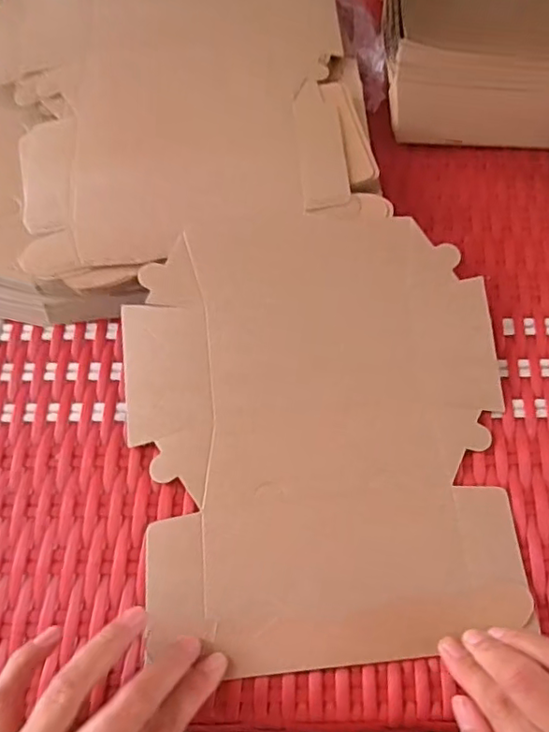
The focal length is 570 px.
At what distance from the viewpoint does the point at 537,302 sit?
36.8 cm

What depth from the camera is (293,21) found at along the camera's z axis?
18.48 inches

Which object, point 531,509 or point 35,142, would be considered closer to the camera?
point 531,509

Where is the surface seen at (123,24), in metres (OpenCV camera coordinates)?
(-0.100, -0.225, 0.478)

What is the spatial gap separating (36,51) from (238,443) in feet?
1.06

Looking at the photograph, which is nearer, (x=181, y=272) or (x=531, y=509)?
(x=531, y=509)

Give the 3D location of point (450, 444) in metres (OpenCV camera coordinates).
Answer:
(0.102, 0.048, 0.318)

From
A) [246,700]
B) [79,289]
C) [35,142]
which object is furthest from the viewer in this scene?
[35,142]

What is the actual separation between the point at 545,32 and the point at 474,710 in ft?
1.45

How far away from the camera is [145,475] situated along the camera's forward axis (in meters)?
0.33

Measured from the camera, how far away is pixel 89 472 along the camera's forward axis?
0.33 m

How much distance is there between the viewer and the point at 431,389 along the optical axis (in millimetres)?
331

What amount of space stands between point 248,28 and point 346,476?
333 mm

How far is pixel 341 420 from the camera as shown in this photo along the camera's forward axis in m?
0.33

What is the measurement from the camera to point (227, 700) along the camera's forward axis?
253 millimetres

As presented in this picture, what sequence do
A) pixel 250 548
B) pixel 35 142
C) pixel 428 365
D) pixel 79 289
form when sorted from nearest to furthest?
pixel 250 548 → pixel 428 365 → pixel 79 289 → pixel 35 142

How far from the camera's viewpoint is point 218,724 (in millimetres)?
248

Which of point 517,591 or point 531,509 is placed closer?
point 517,591

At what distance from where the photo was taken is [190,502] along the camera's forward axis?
0.32 m

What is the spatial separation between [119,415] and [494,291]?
246 millimetres

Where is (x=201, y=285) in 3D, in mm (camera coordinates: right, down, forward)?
(-40, -40, 361)

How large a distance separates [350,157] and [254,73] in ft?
0.32

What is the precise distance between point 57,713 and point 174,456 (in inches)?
5.63
